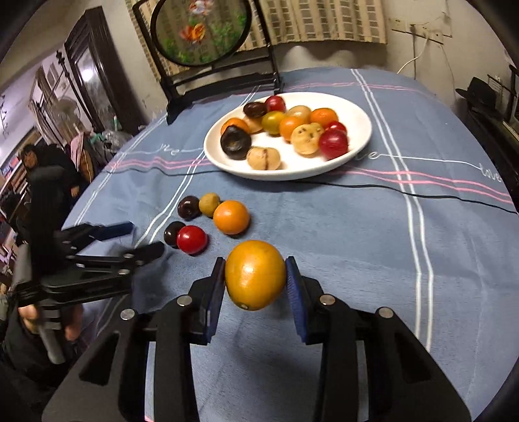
1. Does the orange fruit at x=255, y=266 measure under 0.6 inches across? (yes/no)
no
2. Imagine the robot picked up the orange fruit at x=255, y=266 and placed it at the white oval plate at x=352, y=117. Would it have moved the object closer to the camera or farther from the camera?
farther
3. Going by the image alone, is the orange fruit at x=255, y=266 on the right or the left of the cloth at x=402, y=243?
left
4. Horizontal direction for moving the white oval plate at x=352, y=117 to the orange fruit at x=255, y=266? (left/right)
left
5. Tell me: is the white oval plate at x=352, y=117 closer to or farther from the camera than the cloth at x=402, y=243?
farther
